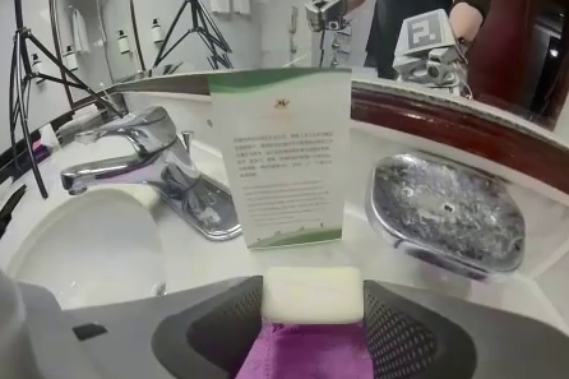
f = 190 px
Q: Identify the one closer to the camera: the upright printed card located at x=280, y=157 or the silver soap dish located at x=448, y=211.
(A) the silver soap dish
(B) the upright printed card
A: (A) the silver soap dish
Q: Compute the norm of the vector from the upright printed card located at x=280, y=157 to the silver soap dish located at x=448, y=211.
(A) 9 in
(B) 40 in
(C) 19 in
(D) 5 in
A: (D) 5 in
Q: Teleop here, how wide is the upright printed card located at x=280, y=157 so I can set the jaws?
(A) 7 in
(B) 4 in
A: (B) 4 in
